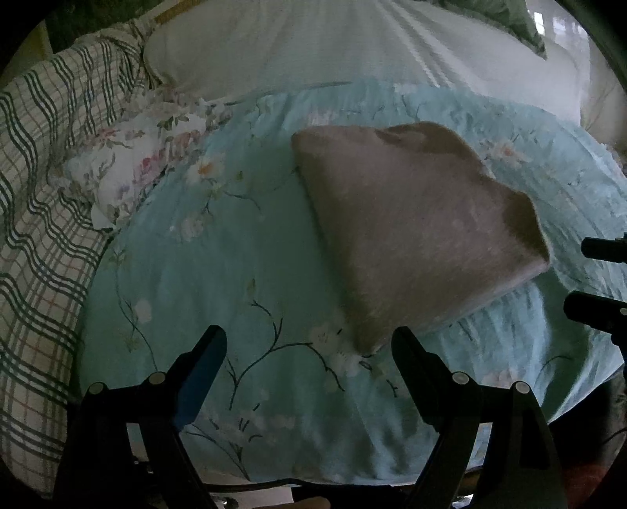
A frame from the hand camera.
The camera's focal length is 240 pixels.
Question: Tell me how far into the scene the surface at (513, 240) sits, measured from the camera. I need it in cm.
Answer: 17.7 cm

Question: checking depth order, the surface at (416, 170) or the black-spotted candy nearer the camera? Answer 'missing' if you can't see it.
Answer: missing

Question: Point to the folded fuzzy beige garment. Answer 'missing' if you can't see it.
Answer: (412, 231)

